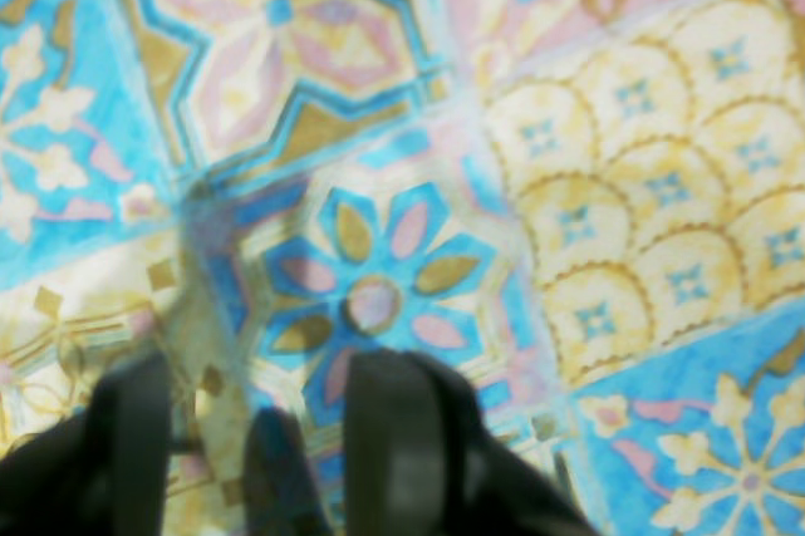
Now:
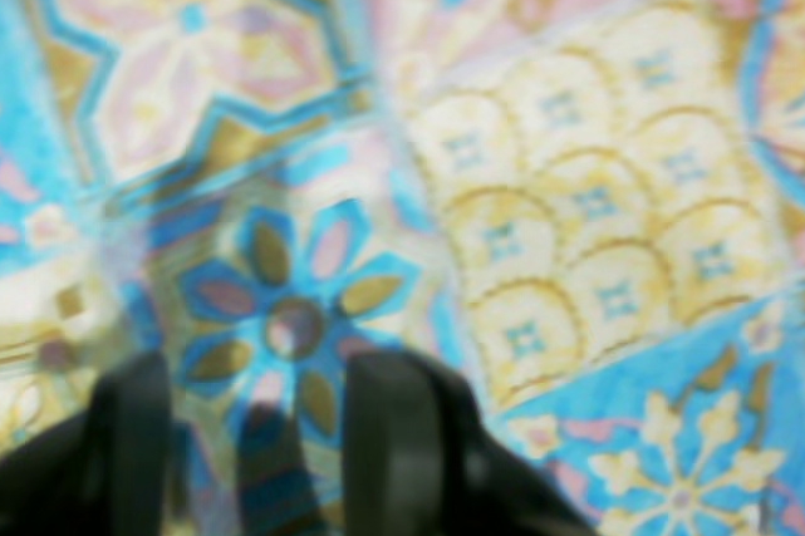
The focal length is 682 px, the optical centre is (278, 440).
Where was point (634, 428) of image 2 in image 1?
[705, 410]
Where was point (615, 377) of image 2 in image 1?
[686, 359]
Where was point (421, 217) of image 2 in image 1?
[497, 201]
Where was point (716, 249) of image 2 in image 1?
[789, 235]
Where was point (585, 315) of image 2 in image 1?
[656, 299]
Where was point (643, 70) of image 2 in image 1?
[717, 61]
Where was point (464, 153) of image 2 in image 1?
[539, 140]
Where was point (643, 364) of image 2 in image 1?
[714, 347]
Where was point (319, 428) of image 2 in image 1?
hidden
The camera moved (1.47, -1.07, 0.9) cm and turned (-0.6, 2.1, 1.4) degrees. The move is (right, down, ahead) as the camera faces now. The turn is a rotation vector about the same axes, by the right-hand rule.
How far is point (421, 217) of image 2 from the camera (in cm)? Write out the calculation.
Same point in image 1: (497, 201)
Lens distortion: small
Corrected for the turn = (497, 201) rotated by (0.6, -2.1, -1.4) degrees = (465, 191)
Shift in x = 465 - 421 = 44 px
Pixels from centre = 465 - 278 = 187 px
Depth = (focal length * move right - pixels from centre * move ahead) / shift = (682 * 1.47 - 187 * 0.9) / 44 = (1002.54 - 168.3) / 44 = 834.24 / 44 = 19.0 cm
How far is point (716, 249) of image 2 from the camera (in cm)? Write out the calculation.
Same point in image 1: (789, 235)
Lens distortion: small
Corrected for the turn = (789, 235) rotated by (0.6, -2.1, -1.4) degrees = (747, 221)
Shift in x = 747 - 716 = 31 px
Pixels from centre = 747 - 278 = 469 px
Depth = (focal length * move right - pixels from centre * move ahead) / shift = (682 * 1.47 - 469 * 0.9) / 31 = (1002.54 - 422.1) / 31 = 580.44 / 31 = 18.7 cm
